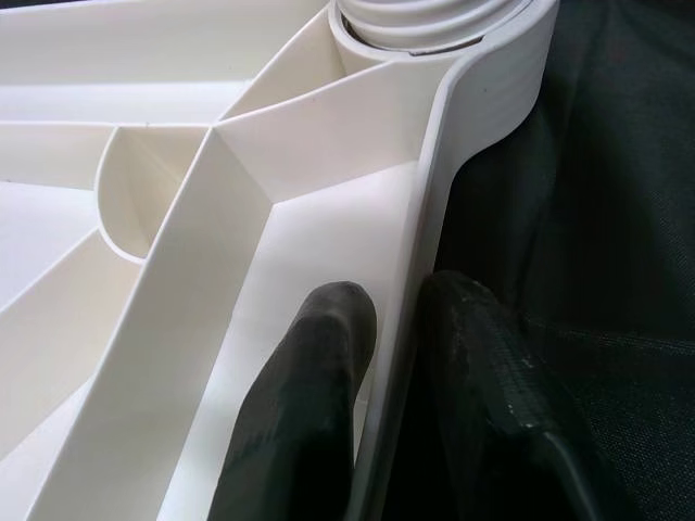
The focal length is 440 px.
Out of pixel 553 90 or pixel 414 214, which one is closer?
pixel 414 214

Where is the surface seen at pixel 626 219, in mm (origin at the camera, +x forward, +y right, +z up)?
(116, 72, 12)

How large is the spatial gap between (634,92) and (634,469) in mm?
109

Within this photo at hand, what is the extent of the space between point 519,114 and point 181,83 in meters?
0.158

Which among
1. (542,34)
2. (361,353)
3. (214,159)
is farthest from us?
(214,159)

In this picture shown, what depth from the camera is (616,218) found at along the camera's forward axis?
117 mm

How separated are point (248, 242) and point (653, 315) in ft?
0.388

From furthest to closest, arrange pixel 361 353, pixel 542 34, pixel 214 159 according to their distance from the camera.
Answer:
pixel 214 159, pixel 542 34, pixel 361 353

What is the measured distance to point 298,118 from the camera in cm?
12.7

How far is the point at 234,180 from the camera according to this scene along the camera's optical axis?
14.2 cm

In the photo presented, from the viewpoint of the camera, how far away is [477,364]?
64mm

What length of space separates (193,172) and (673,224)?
0.427 feet

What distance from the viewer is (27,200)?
7.98 inches

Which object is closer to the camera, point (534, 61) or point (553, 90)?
point (534, 61)

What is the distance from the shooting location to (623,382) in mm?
97

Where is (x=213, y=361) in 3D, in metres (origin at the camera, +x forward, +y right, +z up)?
(0.138, -0.044, -0.031)

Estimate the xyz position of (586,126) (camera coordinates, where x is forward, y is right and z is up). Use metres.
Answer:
(0.133, 0.072, 0.042)

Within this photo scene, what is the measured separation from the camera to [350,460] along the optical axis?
0.061 m

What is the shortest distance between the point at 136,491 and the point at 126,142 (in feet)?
0.348

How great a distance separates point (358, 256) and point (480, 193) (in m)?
0.041

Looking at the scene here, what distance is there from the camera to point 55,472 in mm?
96

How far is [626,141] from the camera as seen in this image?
12.7 centimetres

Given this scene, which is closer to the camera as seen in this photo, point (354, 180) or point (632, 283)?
point (632, 283)
